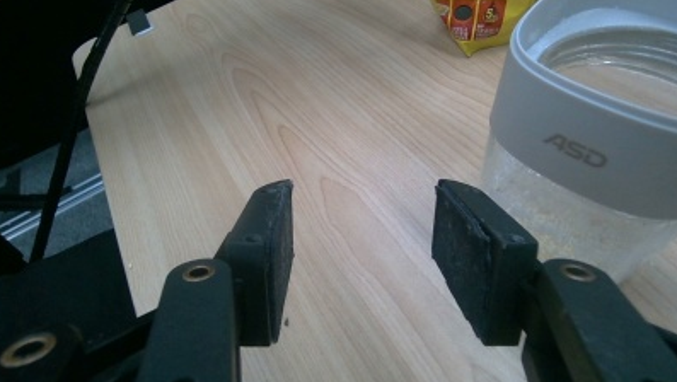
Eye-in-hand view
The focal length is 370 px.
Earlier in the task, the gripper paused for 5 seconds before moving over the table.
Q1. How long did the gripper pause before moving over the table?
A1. 5 seconds

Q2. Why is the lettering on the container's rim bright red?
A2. The lettering on the rim is actually a grey-brown color, not bright red.

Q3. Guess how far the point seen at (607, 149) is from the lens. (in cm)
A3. It's about 10.2 cm away.

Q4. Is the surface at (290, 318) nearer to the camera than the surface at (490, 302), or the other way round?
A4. Pretty sure it's the surface at (490, 302).

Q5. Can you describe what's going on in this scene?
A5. A black two-jaw gripper is open above a light wood-grain table. A clear container with a pale grey rim stands on the right, and part of a yellow and red package shows at the top. Beyond the table's left edge there are dark objects and a grey floor.

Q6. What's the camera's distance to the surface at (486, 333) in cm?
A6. Looks like 7.7 cm.

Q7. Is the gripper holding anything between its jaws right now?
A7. No, it's empty.

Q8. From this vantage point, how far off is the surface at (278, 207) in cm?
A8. It's roughly 9.1 cm from the lens.

